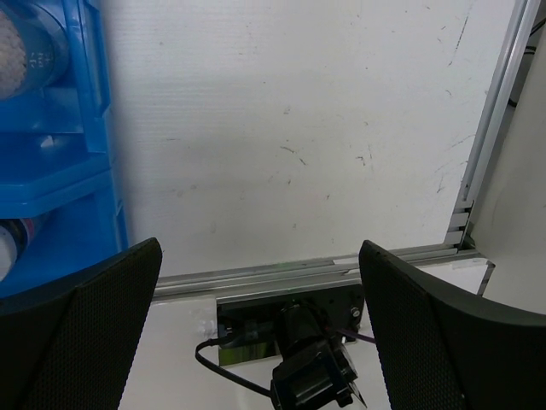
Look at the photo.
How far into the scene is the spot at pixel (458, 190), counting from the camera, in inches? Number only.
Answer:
16.6
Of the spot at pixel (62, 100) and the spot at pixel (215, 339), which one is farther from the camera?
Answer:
spot at pixel (215, 339)
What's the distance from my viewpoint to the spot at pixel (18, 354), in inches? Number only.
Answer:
2.7
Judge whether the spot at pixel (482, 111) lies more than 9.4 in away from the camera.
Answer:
yes
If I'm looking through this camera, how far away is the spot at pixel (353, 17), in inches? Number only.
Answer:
11.8
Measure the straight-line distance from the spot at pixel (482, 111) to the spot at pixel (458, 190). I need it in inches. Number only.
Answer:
3.9
